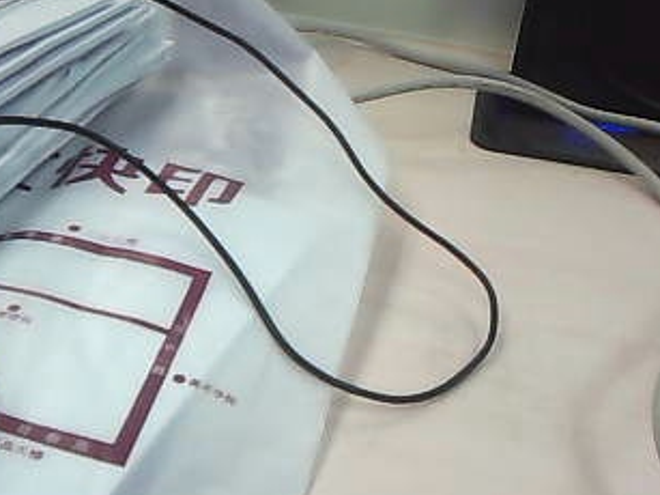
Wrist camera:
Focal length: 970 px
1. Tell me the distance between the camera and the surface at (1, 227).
About 34.8 centimeters.
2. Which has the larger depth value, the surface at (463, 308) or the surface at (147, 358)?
The surface at (463, 308) is the farther one.
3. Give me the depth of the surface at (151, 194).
I'd say 37.5 centimeters.
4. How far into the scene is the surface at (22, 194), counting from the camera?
Somewhere near 37.0 centimeters.
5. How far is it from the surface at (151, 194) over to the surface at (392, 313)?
Roughly 10.4 centimeters.
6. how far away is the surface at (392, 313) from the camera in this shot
That's 38.1 centimeters.
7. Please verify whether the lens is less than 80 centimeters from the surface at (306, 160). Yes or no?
Yes
